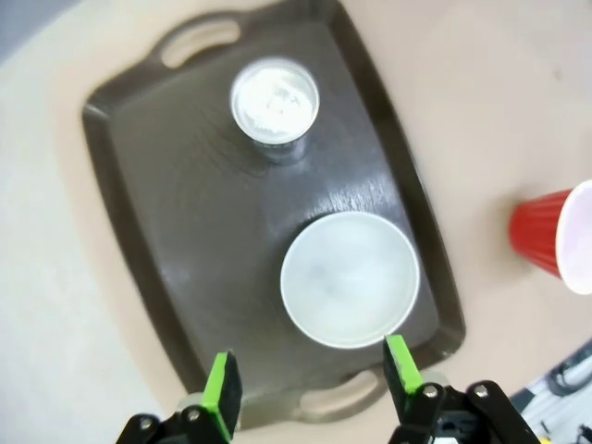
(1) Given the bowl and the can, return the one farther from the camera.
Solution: The bowl
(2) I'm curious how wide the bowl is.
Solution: Around 4.7 in
